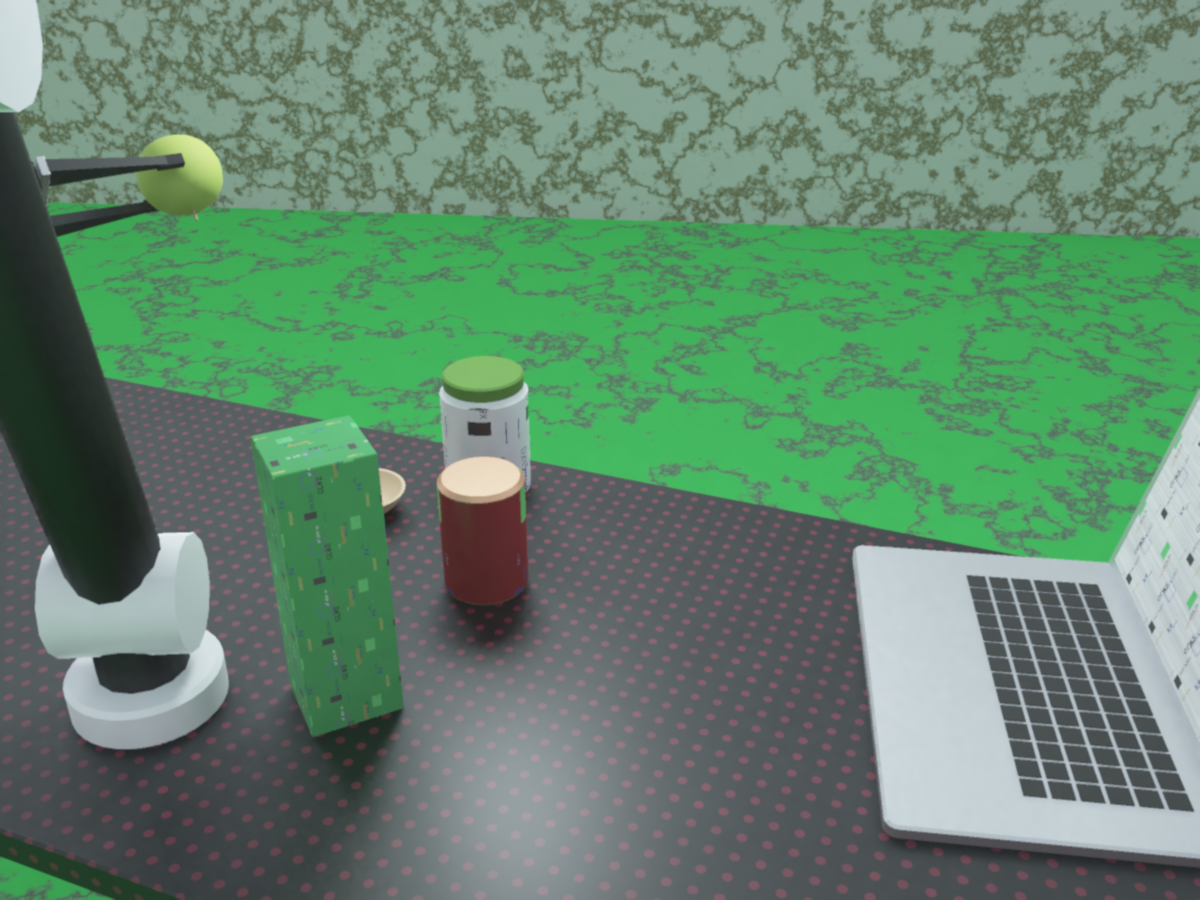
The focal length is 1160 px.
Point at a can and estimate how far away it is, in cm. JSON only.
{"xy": [483, 530], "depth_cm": 95.7}
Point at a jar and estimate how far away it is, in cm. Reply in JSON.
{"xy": [485, 412], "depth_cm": 108.5}
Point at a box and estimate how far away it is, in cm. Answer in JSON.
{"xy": [330, 570], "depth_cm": 79.9}
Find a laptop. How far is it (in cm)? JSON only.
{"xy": [1045, 686], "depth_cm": 88.6}
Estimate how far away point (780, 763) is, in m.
0.83
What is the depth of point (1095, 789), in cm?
79.3
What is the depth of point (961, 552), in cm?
107.1
